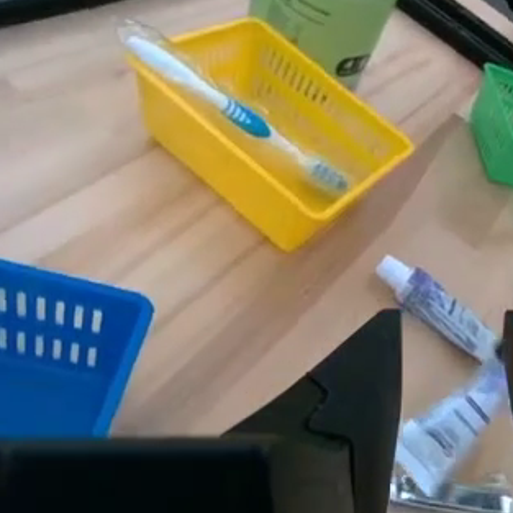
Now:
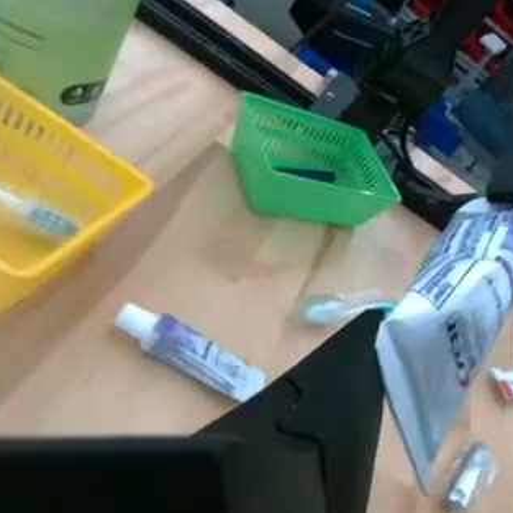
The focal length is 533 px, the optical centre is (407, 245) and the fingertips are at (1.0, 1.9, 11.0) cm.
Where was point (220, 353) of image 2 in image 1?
[463, 311]
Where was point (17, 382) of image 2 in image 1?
[300, 313]
